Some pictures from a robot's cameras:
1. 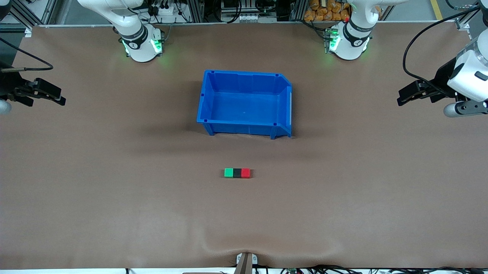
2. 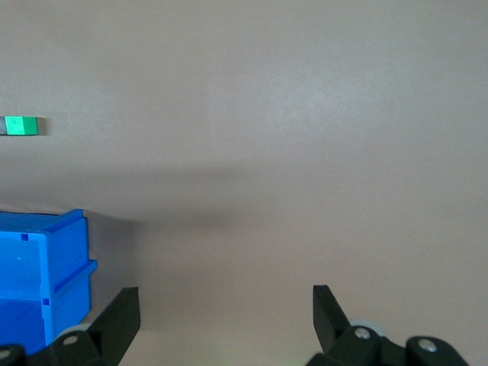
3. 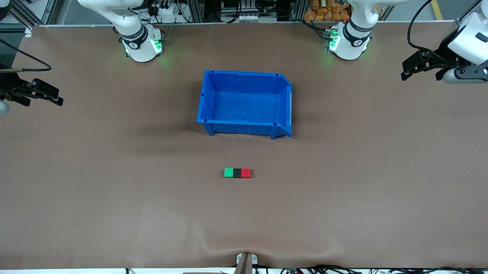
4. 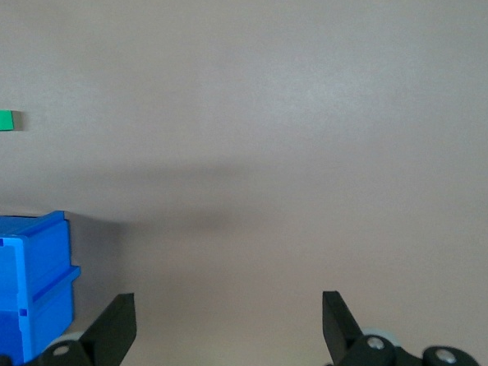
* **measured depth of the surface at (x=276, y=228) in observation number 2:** 61 centimetres
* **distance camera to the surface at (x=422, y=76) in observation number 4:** 54 centimetres
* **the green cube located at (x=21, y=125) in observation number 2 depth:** 56 centimetres
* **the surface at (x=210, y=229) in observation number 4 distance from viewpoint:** 62 centimetres
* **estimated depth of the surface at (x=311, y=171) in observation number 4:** 59 centimetres
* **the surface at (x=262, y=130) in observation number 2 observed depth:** 58 centimetres
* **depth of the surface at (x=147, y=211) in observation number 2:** 62 centimetres
